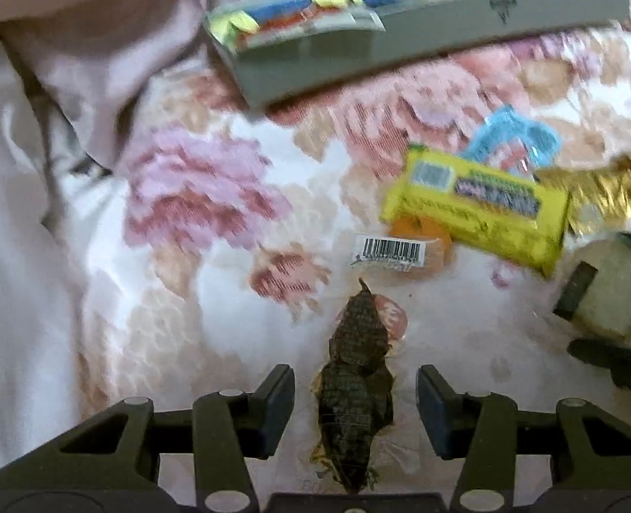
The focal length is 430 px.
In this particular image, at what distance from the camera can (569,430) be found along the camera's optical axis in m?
0.072

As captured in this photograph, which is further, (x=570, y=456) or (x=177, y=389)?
(x=177, y=389)

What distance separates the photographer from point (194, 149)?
0.264 meters

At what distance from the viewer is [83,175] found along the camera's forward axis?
32.2 centimetres

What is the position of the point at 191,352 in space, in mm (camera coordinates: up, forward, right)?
(-52, 229, -69)

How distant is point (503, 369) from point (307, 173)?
170mm

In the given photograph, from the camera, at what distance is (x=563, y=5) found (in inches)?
9.86

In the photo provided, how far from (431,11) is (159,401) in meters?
0.275

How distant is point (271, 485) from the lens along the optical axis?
0.560 ft

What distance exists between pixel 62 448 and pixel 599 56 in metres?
0.407

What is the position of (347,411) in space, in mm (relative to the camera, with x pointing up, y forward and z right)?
(-50, 134, 10)

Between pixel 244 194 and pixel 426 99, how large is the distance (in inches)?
5.37

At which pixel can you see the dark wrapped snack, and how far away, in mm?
(354, 395), 137 mm

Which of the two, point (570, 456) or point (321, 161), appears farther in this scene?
point (321, 161)

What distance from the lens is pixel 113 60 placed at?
1.054ft

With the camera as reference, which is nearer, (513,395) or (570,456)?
(570,456)

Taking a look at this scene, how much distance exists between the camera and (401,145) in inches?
10.94

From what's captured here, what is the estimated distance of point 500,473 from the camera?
0.061 meters
